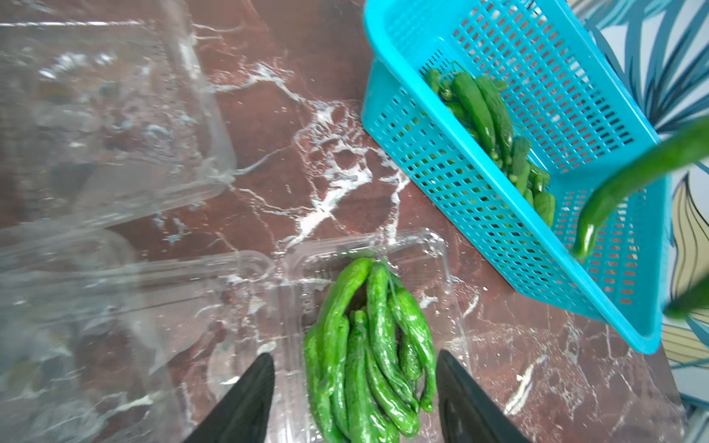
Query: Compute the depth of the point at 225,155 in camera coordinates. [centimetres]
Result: approximately 20.7 cm
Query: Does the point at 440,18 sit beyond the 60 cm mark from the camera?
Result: no
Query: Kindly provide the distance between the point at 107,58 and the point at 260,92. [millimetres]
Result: approximately 109 mm
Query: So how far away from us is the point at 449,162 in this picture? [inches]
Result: approximately 8.2 in
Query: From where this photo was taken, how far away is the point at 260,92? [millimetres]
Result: approximately 230 mm
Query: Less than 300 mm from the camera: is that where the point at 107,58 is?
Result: yes
